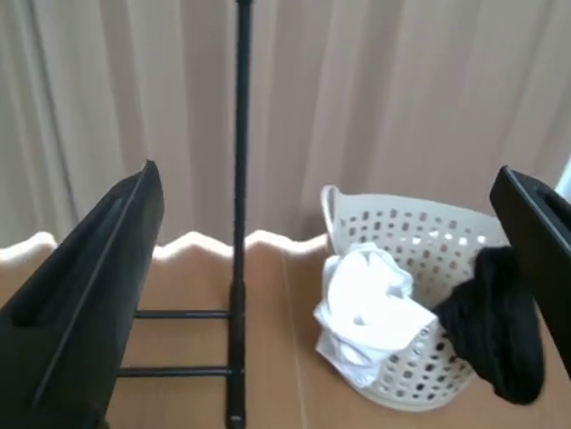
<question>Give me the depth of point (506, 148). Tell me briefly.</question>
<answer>The scene depth at point (506, 148) is 126.5 cm.</answer>
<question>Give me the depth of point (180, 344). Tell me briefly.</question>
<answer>The scene depth at point (180, 344) is 107.0 cm.</answer>
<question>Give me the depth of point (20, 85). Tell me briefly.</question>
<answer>The scene depth at point (20, 85) is 105.2 cm.</answer>
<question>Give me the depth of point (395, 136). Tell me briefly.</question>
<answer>The scene depth at point (395, 136) is 120.4 cm.</answer>
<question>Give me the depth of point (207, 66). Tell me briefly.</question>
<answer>The scene depth at point (207, 66) is 108.0 cm.</answer>
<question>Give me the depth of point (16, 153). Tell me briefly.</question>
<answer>The scene depth at point (16, 153) is 116.2 cm.</answer>
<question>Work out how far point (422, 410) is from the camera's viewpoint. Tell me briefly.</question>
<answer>The distance from the camera to point (422, 410) is 96.2 cm.</answer>
